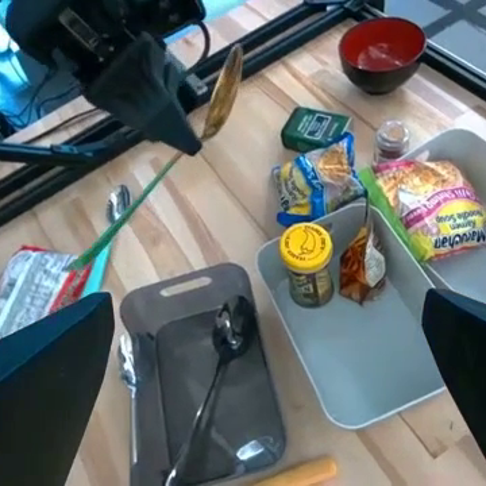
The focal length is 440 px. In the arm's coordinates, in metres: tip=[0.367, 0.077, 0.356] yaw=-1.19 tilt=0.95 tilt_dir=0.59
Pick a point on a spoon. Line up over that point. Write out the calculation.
Spoon: at (228, 336)
Where the gripper would land: (358, 459)
Offset right in the image ≈ -0.118 m
Offset up in the image ≈ 0.119 m
Image right, in the arm's axes = (cos(yaw), sin(yaw)) = (cos(-1.19), sin(-1.19)) = (0.372, -0.928)
Image up, in the arm's axes = (-sin(yaw), cos(yaw)) = (0.928, 0.372)
Move = offset right × image right + offset up × image up = -0.118 × (0.372, -0.928) + 0.119 × (0.928, 0.372) = (0.067, 0.154) m
New position = tip + move = (0.367, 0.077) + (0.067, 0.154) = (0.434, 0.231) m
Length of the move = √(0.067² + 0.154²) = 0.168 m
Already lined up (within 0.02 m)? 0.168 ≥ 0.02, so no
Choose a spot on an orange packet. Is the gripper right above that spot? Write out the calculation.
Orange packet: at (361, 265)
Where the gripper would land: (358, 459)
Offset right in the image ≈ 0.028 m
Offset up in the image ≈ 0.167 m
Image right, in the arm's axes = (cos(yaw), sin(yaw)) = (cos(-1.19), sin(-1.19)) = (0.372, -0.928)
Image up, in the arm's axes = (-sin(yaw), cos(yaw)) = (0.928, 0.372)
Move = offset right × image right + offset up × image up = 0.028 × (0.372, -0.928) + 0.167 × (0.928, 0.372) = (0.165, 0.036) m
New position = tip + move = (0.367, 0.077) + (0.165, 0.036) = (0.532, 0.113) m
Length of the move = √(0.165² + 0.036²) = 0.169 m
Lined up (within 0.02 m)? 0.169 ≥ 0.02, so no
